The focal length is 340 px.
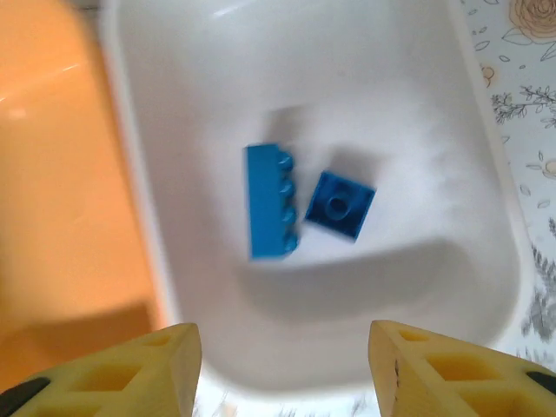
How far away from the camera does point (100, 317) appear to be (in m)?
0.241

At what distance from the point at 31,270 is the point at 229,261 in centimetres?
15.7

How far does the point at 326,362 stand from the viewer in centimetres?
17.3

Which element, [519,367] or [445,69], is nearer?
[519,367]

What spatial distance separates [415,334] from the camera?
0.263ft

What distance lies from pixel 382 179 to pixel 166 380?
0.558 feet

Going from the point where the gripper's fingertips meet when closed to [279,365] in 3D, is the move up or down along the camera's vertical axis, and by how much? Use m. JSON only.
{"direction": "down", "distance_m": 0.049}

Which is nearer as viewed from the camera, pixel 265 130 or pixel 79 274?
pixel 265 130

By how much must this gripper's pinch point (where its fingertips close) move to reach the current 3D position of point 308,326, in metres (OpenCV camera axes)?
(0.017, 0.039, 0.122)

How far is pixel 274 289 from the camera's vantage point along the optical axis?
21.8 centimetres

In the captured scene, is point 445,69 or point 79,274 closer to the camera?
point 445,69

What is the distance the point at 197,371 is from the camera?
91 millimetres

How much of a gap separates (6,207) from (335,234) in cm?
24.9

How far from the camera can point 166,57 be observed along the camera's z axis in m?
0.217

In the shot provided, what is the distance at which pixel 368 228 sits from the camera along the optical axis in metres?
0.208

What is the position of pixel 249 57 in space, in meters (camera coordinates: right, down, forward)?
(-0.020, -0.099, 0.222)

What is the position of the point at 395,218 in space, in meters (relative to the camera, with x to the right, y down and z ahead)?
(0.070, 0.006, 0.205)

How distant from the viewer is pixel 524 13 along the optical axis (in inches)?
7.66

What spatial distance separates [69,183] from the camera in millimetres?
246

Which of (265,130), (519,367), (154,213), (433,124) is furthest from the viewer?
(265,130)

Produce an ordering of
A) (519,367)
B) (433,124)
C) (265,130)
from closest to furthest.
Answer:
(519,367)
(433,124)
(265,130)

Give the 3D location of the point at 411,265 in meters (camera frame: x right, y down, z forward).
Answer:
(0.078, 0.034, 0.203)

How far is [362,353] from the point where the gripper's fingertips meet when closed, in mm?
100

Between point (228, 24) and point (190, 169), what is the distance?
0.325ft

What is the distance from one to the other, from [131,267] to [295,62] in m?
0.177

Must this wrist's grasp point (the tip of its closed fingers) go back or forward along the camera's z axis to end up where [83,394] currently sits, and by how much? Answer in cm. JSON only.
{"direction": "back", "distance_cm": 3.5}

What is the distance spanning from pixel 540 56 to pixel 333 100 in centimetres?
12.0
